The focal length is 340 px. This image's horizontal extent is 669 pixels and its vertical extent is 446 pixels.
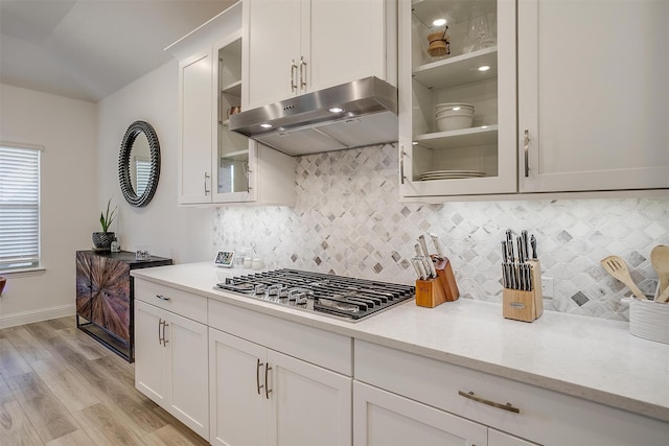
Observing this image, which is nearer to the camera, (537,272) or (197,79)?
(537,272)

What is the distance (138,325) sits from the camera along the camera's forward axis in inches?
93.2

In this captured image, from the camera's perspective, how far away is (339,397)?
1271 millimetres

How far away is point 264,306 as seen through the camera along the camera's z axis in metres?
1.48

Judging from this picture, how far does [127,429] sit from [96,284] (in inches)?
77.5

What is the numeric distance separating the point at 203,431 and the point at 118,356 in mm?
1936

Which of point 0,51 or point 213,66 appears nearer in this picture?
point 213,66

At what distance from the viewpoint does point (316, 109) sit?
1.54 metres

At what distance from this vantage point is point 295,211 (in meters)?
2.34

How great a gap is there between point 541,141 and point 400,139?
53 cm

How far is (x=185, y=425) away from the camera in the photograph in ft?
7.07

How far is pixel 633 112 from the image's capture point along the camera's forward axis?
1.02 metres

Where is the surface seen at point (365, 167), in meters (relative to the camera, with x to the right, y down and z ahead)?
(0.18, -0.32, 1.98)

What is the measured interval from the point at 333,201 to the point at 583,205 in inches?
49.5

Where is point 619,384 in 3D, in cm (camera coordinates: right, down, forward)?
(67, 38, 81)

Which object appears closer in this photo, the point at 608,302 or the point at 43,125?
the point at 608,302

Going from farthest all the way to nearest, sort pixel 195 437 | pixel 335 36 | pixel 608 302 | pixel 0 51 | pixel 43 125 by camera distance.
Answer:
pixel 43 125 > pixel 0 51 > pixel 195 437 > pixel 335 36 > pixel 608 302

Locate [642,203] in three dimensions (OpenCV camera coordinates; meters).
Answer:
(1.10, -0.07, 1.23)

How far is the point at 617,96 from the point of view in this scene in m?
1.05

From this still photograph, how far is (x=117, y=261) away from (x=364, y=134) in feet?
8.96

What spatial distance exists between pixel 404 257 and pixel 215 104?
159 centimetres

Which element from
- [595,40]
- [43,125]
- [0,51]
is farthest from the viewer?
[43,125]

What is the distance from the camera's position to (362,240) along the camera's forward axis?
199 cm
